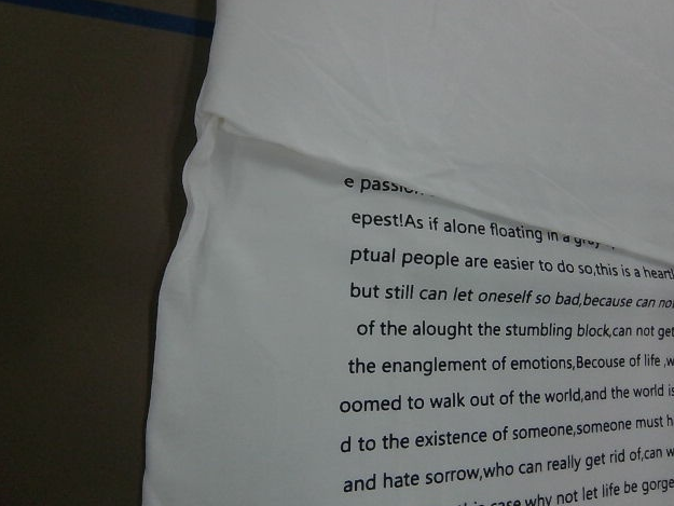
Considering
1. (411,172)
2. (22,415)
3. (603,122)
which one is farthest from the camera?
(603,122)

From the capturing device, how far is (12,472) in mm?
235

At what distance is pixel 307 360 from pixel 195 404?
64mm

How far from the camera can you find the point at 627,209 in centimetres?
37.4

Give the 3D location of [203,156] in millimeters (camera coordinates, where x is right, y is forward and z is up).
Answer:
(-72, 272, 52)

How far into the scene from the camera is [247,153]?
0.927 feet

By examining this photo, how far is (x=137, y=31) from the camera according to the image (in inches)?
10.80

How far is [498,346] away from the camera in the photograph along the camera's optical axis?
12.84 inches

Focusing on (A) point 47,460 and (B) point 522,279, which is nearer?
(A) point 47,460

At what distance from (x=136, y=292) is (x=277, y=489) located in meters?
0.130

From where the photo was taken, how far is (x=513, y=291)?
331mm

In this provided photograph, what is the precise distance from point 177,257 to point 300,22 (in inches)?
6.30

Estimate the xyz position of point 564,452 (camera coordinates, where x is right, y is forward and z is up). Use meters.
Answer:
(0.153, 0.334, -0.134)

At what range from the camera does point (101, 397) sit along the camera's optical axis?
9.85 inches

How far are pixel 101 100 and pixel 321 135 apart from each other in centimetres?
12.0

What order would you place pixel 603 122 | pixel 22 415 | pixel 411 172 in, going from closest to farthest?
pixel 22 415
pixel 411 172
pixel 603 122

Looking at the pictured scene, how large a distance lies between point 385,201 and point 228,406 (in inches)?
5.90

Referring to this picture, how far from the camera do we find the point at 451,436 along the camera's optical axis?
0.308 meters

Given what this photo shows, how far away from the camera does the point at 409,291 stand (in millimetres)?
309

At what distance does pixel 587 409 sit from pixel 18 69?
0.399m

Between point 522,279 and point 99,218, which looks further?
point 522,279

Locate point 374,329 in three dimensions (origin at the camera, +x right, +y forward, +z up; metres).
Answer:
(0.023, 0.300, -0.046)

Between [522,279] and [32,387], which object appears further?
[522,279]
